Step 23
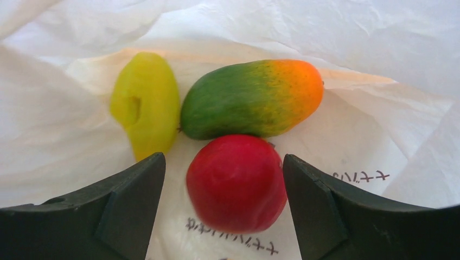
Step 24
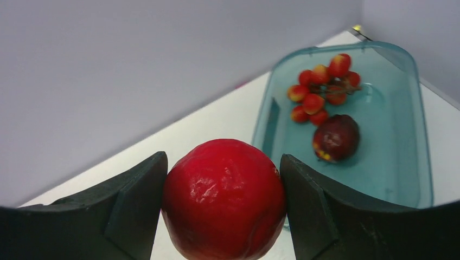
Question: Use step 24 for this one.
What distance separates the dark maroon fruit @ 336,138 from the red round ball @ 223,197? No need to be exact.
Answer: Roughly 332 mm in a straight line.

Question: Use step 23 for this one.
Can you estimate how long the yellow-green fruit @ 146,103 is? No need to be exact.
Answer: 78 mm, roughly.

